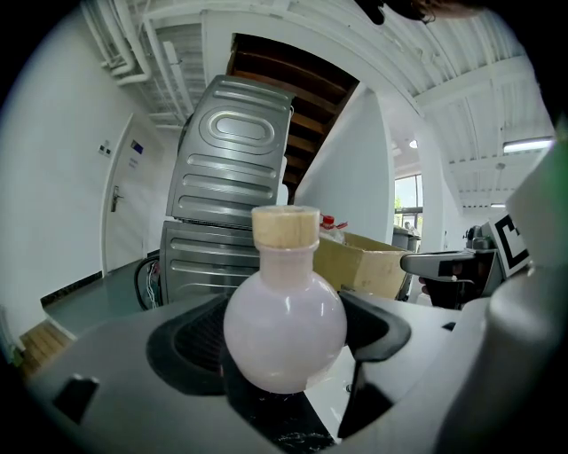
Is point 317,177 nearer the camera than point 220,289, or is it the reverse? Tell me briefly.
The closer one is point 220,289.
Given point 261,246 and point 212,288, return the one closer to the camera. Tell me briefly.
Going with point 261,246.
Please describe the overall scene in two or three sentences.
A rounded, pale-pink bottle with a light tan stopper stands out in the foreground, surrounded by grey and black parts that appear to belong to a gripper. Behind it are stacked grey metal panels, an open cardboard box and the underside of a dark staircase. The room has white walls, a white door on the left, and a white ceiling with exposed pipes and beams.
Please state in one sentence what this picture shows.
The picture is a wide-angle view from a gripper-mounted camera, showing a round, pale bottle with a wooden-looking stopper in the foreground of a white-walled interior.
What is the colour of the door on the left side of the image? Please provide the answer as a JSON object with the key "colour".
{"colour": "white"}
From the camera's viewpoint, is point 387,172 closer in than the round pale-pink bottle at 285,315? Write 1 for yes and 0 for no.
0
